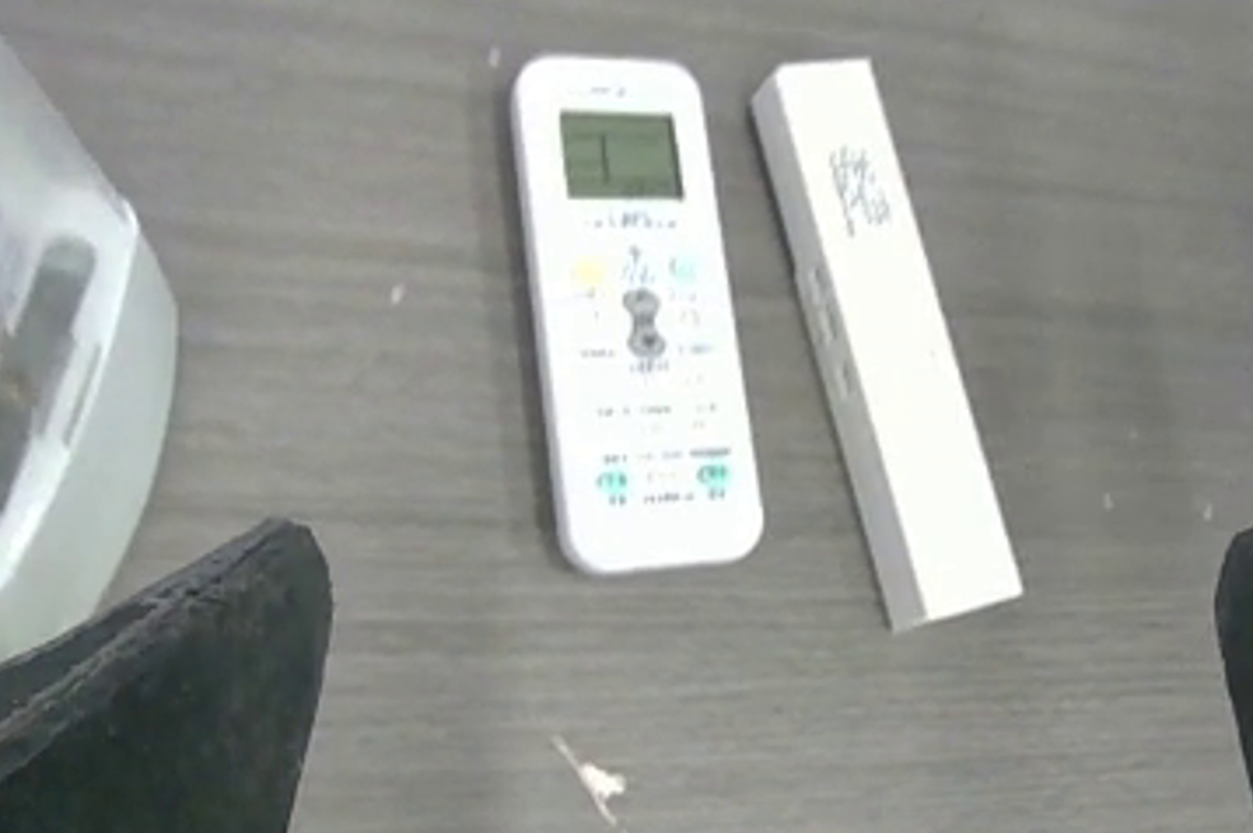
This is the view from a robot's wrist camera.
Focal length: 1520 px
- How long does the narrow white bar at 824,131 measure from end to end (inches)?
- Approx. 6.0 inches
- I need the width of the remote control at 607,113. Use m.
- Approx. 0.049 meters
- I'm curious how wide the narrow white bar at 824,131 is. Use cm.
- Approx. 3.4 centimeters
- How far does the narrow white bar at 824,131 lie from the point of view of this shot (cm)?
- Approx. 40.5 centimeters
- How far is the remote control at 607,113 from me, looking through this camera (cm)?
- Approx. 38.5 centimeters
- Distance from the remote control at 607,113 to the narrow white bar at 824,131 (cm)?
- Approx. 5.9 centimeters
